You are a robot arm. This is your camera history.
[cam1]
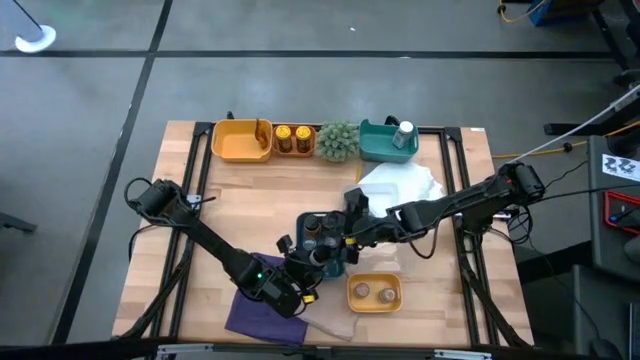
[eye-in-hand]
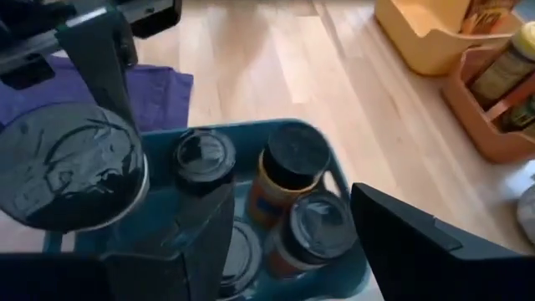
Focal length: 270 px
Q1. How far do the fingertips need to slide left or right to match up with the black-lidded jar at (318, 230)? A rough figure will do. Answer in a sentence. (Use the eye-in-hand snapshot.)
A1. Seen from the wrist camera, the black-lidded jar at (318, 230) is offset from the fingertips by 2 centimetres to the right.

